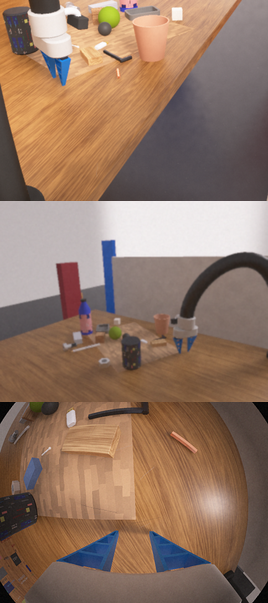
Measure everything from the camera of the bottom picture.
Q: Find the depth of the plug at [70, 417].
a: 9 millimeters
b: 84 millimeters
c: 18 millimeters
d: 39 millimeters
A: b
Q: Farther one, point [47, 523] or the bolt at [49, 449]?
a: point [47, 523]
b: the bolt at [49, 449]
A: a
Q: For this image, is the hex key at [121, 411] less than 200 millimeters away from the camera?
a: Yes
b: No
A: a
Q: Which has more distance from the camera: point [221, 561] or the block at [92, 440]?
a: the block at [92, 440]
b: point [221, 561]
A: b
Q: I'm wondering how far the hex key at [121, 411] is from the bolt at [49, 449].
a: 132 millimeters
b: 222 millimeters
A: a
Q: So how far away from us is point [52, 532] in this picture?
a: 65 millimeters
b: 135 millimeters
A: b
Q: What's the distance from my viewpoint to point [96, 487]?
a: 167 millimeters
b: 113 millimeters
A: b
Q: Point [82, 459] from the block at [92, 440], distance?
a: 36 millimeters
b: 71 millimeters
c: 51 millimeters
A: a
